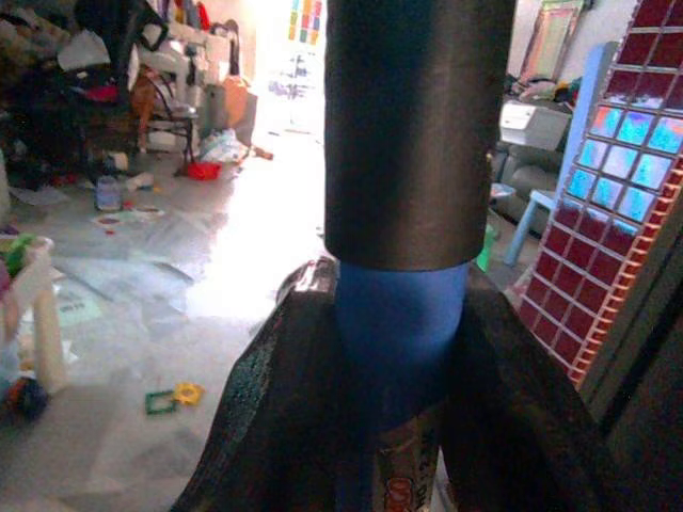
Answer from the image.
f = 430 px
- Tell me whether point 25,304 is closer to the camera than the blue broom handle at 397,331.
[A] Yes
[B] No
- [B]
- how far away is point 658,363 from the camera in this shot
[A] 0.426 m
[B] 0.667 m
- [B]
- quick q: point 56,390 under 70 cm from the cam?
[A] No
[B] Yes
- [A]
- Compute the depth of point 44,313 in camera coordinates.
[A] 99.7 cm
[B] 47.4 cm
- [A]
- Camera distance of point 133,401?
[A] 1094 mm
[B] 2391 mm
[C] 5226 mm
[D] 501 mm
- [A]
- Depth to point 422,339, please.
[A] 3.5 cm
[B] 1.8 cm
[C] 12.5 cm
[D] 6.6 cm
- [D]
